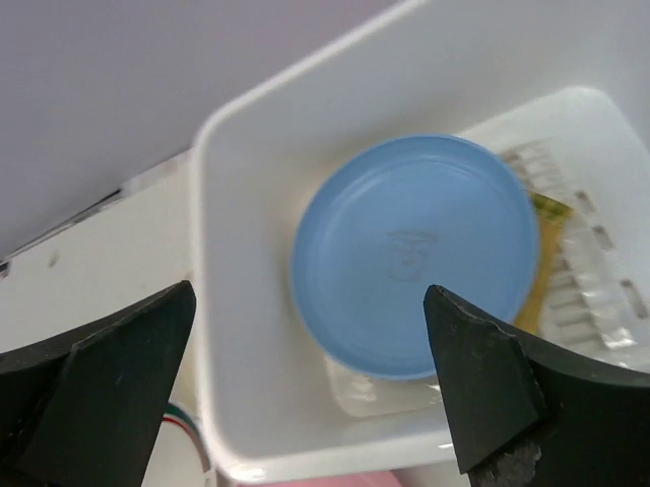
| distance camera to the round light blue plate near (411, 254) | 12.8 in. |
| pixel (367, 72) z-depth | 11.9 in. |
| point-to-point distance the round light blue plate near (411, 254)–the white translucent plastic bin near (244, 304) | 5.5 in. |
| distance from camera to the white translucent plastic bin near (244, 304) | 12.0 in. |
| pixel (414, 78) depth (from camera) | 12.4 in. |
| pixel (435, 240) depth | 12.5 in. |
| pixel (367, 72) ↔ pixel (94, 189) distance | 23.0 in. |
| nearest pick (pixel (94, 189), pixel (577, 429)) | Pixel (577, 429). |
